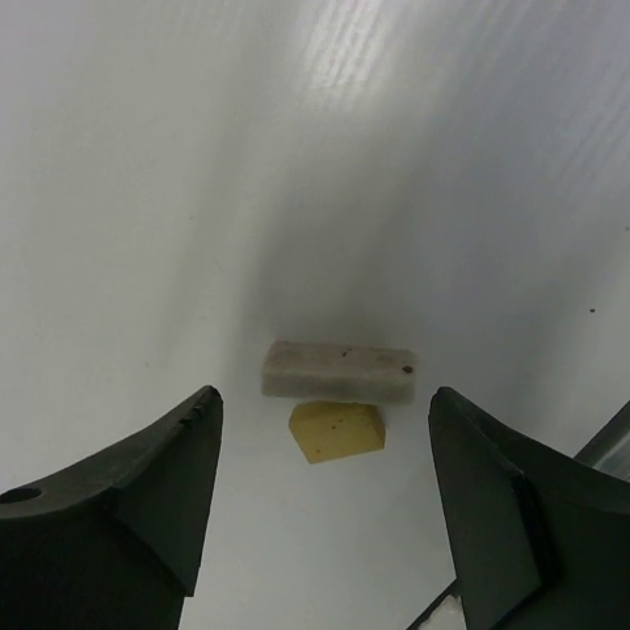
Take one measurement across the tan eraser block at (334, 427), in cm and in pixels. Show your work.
Physical size: about 3.4 cm
Edges: (294, 436), (380, 418)
Apparent size = sqrt((380 - 294)^2 + (436 - 418)^2) = 88 px
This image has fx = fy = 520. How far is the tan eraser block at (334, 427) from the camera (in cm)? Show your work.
Depth = focal length * physical size / apparent size = 520 * 3.4 / 88 = 20.1 cm
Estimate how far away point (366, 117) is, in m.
0.148
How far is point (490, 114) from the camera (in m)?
0.143
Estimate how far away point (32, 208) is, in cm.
18.0
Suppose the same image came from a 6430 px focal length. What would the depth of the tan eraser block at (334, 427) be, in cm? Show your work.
Depth = focal length * physical size / apparent size = 6430 * 3.4 / 88 = 248.4 cm
